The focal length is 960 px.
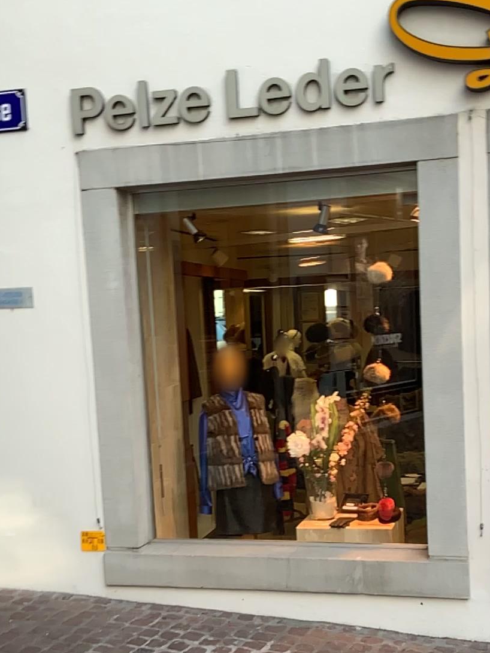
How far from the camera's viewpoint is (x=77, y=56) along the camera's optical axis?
5144mm

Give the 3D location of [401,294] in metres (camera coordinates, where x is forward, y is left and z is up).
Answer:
(4.96, -0.81, 0.16)

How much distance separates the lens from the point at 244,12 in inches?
188

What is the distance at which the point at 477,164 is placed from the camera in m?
4.44

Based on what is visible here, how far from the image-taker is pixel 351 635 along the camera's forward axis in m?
4.56

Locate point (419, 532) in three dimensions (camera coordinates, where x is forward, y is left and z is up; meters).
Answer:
(4.81, -0.89, -1.06)

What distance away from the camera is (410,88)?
4525 mm

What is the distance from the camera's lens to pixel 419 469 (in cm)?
482

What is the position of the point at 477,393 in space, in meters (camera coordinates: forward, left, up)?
(4.43, -1.09, -0.31)

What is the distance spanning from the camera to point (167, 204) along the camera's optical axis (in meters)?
5.11

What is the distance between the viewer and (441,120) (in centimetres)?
448

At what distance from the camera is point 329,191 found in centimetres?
484
